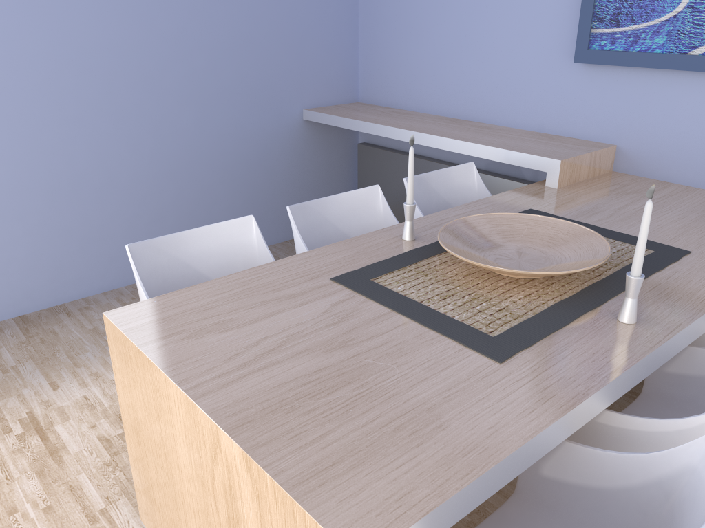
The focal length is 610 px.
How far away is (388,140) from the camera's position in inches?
156

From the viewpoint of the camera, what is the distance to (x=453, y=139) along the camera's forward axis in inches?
117

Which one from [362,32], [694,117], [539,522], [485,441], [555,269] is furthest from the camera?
[362,32]

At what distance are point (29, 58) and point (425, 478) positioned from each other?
106 inches

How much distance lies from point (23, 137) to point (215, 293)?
1.80 m

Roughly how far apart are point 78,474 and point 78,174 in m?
1.62

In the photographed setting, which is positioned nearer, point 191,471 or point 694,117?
point 191,471

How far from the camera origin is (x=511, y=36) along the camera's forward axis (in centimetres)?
309

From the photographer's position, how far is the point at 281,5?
352cm

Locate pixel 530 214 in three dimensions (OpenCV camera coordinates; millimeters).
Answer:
(587, -162, 2014)

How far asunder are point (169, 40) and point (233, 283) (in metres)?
1.98

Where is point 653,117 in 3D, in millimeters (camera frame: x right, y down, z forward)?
(1314, -638, 2663)

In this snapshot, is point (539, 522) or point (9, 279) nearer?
point (539, 522)

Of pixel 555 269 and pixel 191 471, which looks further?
pixel 555 269

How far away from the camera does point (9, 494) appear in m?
1.95

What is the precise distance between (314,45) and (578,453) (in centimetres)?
311

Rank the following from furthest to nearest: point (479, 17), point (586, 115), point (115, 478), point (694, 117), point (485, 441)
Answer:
point (479, 17) → point (586, 115) → point (694, 117) → point (115, 478) → point (485, 441)

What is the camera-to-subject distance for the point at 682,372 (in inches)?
65.7

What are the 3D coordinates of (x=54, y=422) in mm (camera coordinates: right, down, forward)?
(-1121, 596, 2293)

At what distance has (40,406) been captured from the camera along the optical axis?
238 centimetres

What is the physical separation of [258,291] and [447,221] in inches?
32.9

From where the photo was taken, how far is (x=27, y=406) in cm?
238

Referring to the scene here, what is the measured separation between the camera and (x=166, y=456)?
4.76 feet
